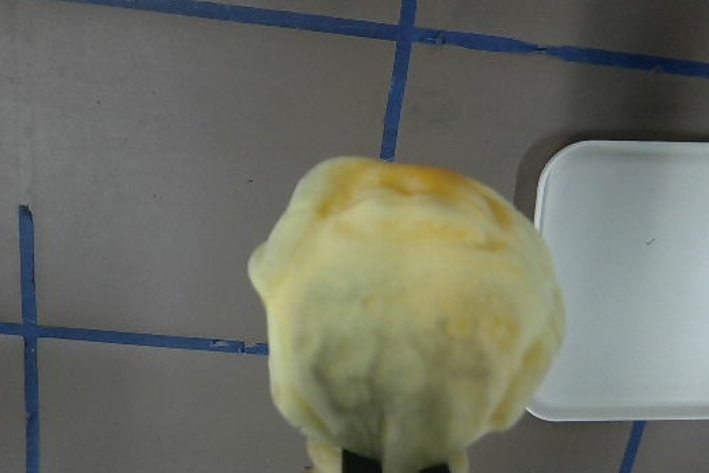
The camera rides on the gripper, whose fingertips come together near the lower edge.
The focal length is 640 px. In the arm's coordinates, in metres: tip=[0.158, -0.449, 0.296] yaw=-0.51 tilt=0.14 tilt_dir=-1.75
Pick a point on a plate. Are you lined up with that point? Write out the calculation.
Plate: pixel (660, 230)
Going straight down, the gripper lands at: (389, 465)
Offset right in the image ≈ 0.232 m
Offset up in the image ≈ -0.018 m (measured in the arm's xy plane; from this camera angle, the point appears above the landing spot)
Image right, in the arm's axes = (cos(yaw), sin(yaw)) = (cos(-0.51), sin(-0.51)) = (0.873, -0.488)
Image up, in the arm's axes = (-sin(yaw), cos(yaw)) = (0.488, 0.873)
Move = offset right × image right + offset up × image up = 0.232 × (0.873, -0.488) + (-0.018) × (0.488, 0.873) = (0.194, -0.129) m
Target = tip + move = (0.158, -0.449) + (0.194, -0.129) = (0.352, -0.578) m
Length of the move = √(0.194² + (-0.129)²) = 0.233 m
Lined up (within 0.02 m)? 0.233 ≥ 0.02, so no
